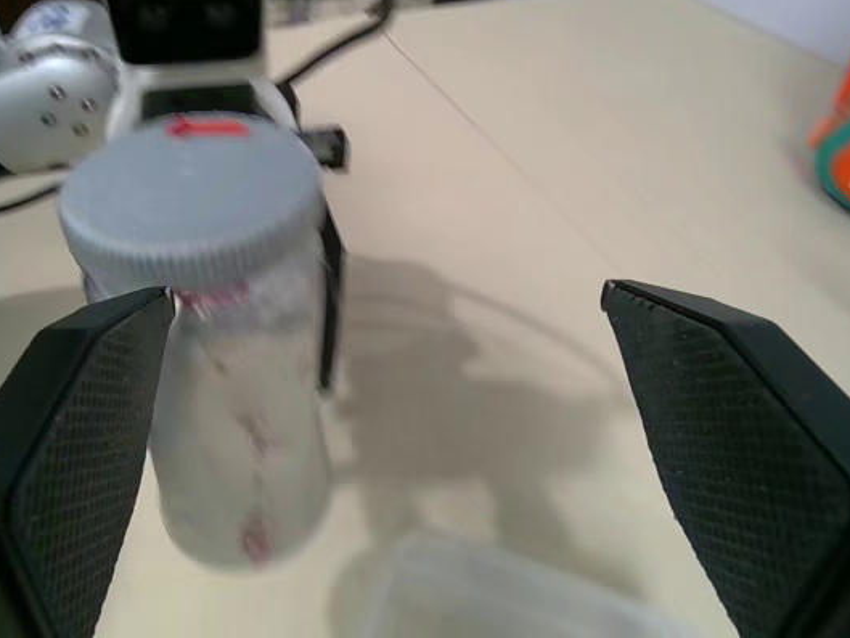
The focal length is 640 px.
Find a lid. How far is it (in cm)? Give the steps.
Position in the image: (193, 203)
Endpoints: (60, 202), (322, 202)
Size in the image = 322 - 60 = 262 px
Actual size ~ 4.7 cm
Depth = focal length * actual size / size in the image = 640 * 4.7 / 262 = 11.5 cm
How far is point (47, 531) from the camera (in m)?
0.061
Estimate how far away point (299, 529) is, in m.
0.144
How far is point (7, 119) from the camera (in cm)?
24.5
